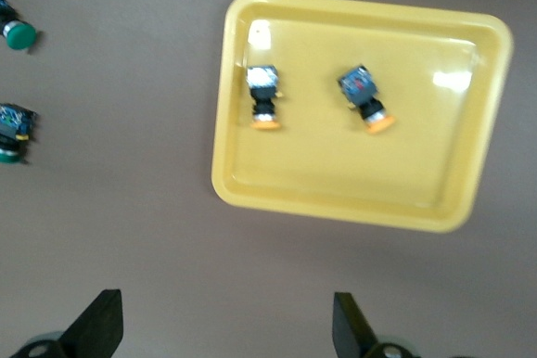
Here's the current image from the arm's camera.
The span of the tray from edge to edge is 34 centimetres.
The tray sits 47 centimetres from the camera.
